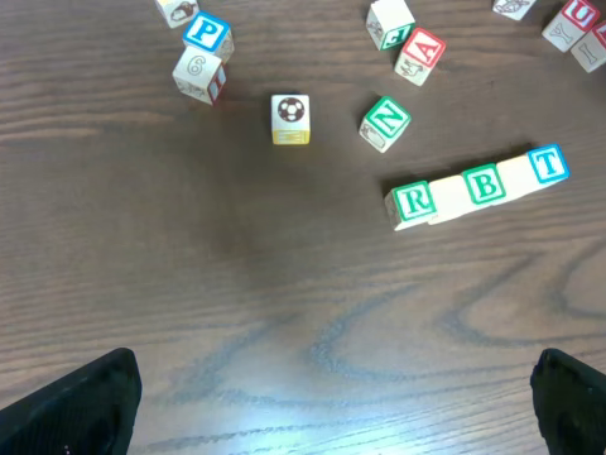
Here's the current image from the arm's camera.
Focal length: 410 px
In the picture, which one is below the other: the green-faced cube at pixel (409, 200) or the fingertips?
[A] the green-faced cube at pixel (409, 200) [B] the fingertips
[B]

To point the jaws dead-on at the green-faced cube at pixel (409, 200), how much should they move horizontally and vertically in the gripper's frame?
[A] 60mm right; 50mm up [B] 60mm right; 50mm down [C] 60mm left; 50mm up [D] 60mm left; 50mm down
[B]

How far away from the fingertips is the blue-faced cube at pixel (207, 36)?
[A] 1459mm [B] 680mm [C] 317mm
[C]

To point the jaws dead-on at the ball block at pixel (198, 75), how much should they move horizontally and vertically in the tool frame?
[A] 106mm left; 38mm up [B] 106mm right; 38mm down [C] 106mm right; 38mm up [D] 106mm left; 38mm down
[A]

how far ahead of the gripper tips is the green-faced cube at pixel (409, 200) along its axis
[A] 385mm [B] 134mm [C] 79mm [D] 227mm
[D]

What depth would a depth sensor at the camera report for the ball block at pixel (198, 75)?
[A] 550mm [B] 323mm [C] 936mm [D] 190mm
[B]

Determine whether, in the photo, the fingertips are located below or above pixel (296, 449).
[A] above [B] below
[A]

